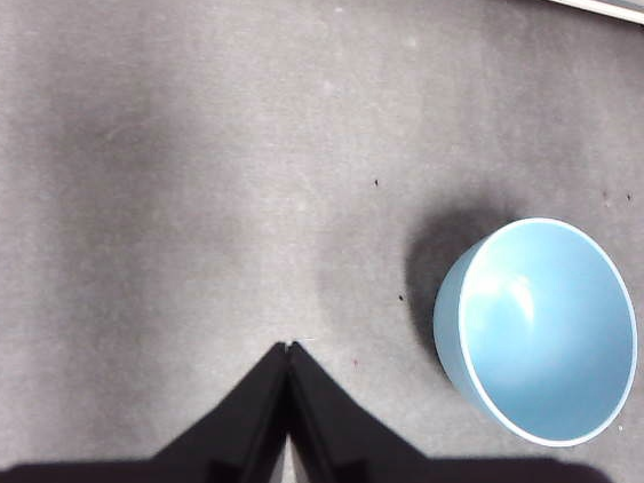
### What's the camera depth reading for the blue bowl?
Approximately 33.0 cm.

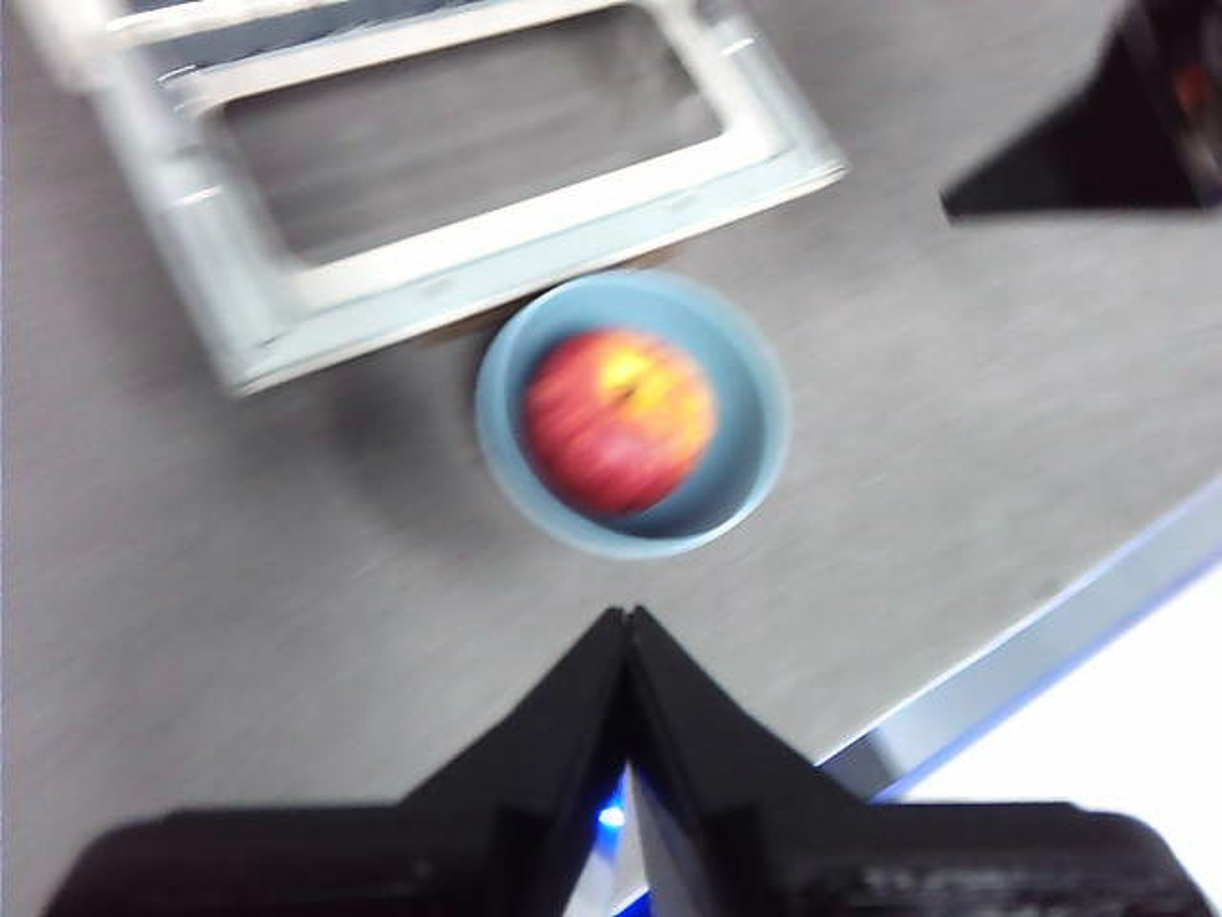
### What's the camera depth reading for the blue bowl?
Approximately 37.1 cm.

